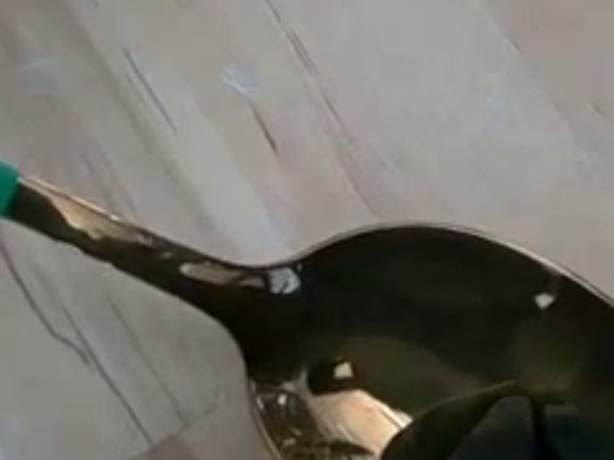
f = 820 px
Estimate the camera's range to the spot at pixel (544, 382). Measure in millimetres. 102 millimetres
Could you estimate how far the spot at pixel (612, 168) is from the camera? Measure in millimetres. 109 millimetres
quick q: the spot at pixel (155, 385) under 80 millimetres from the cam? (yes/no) no
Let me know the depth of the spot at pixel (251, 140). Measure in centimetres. 11.0 centimetres
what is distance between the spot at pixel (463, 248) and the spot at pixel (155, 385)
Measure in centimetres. 4.2 centimetres
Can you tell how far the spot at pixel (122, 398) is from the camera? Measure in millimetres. 102 millimetres
